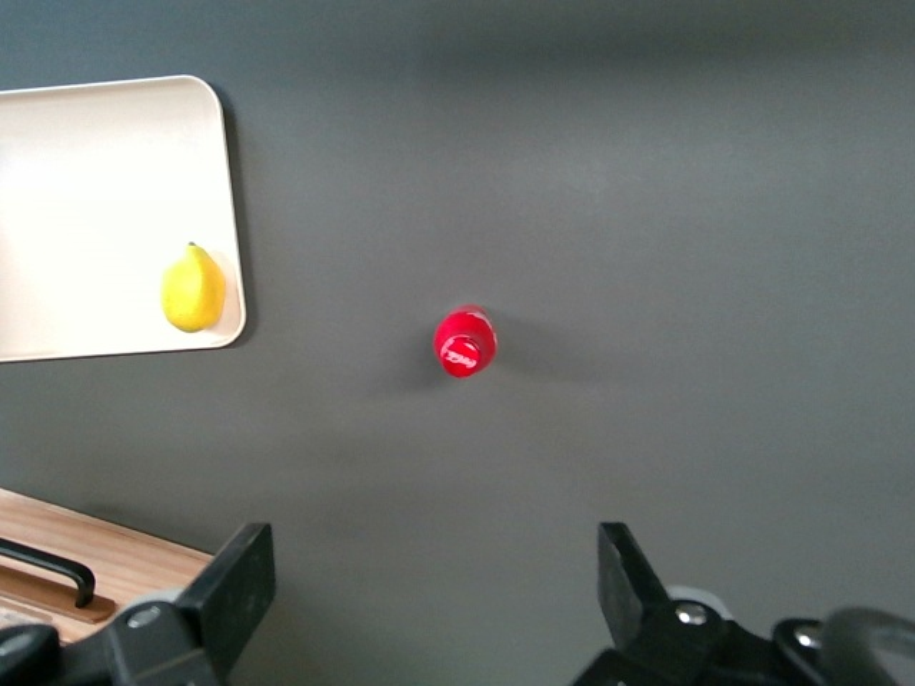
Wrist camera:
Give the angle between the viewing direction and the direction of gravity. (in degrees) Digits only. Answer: 7
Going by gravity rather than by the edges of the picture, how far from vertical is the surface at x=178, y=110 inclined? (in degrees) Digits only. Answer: 90
